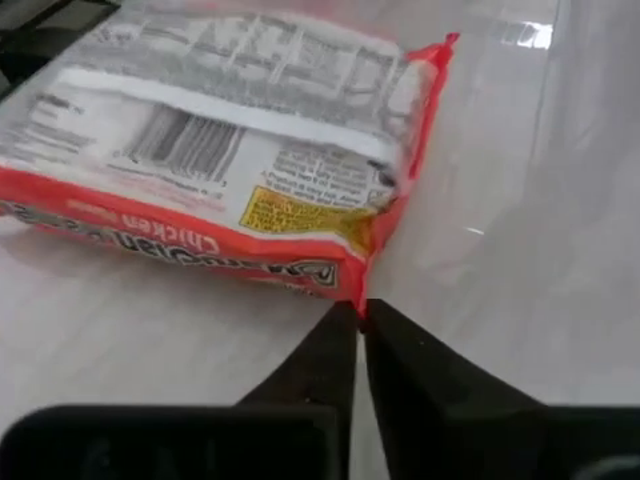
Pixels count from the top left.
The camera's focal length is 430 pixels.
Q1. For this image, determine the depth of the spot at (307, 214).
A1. 4.4 inches

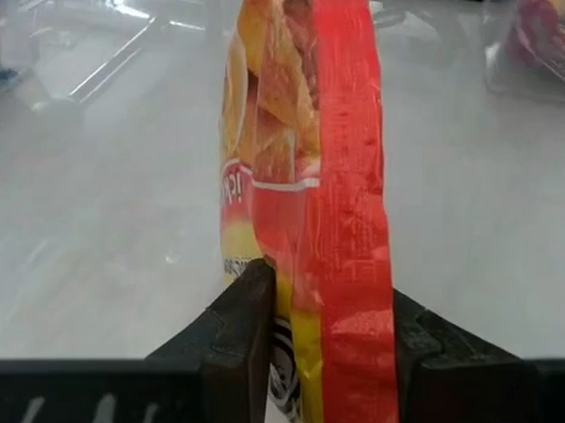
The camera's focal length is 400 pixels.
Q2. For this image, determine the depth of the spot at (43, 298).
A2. 7.9 inches

